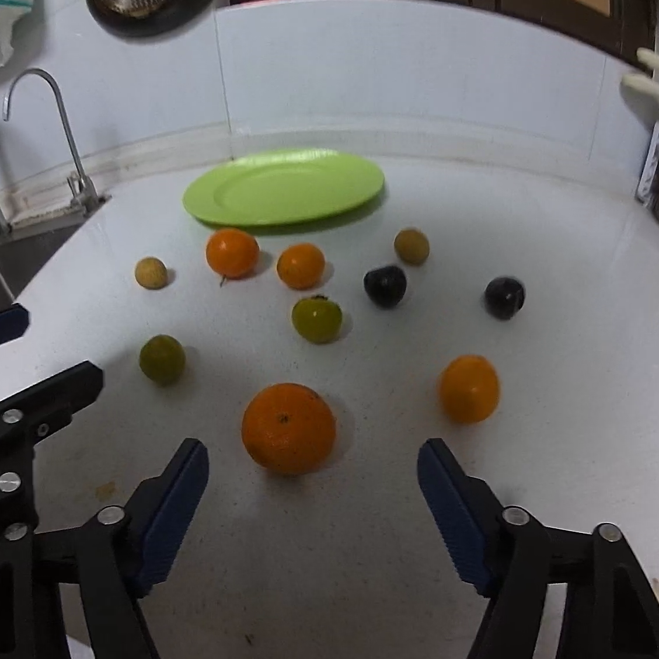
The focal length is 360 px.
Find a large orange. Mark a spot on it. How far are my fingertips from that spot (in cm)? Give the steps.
Where the fingertips would meet: at (315, 443), depth ≈ 12.9 cm
Large orange: at (289, 428), depth ≈ 14.0 cm
Ahead = object depth - fingertip depth = 14.0 - 12.9 = 1.1 cm
Right of the fingertips ≈ -1.0 cm
Down from the fingertips ≈ -0.3 cm
Straight-line distance = √(ahead² + right² + down²) = √(1.1² + (-1.0)² + (-0.3)²) = 1.5 cm
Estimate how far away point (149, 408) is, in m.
0.188
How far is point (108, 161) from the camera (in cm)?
47.0
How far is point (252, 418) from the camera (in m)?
0.147
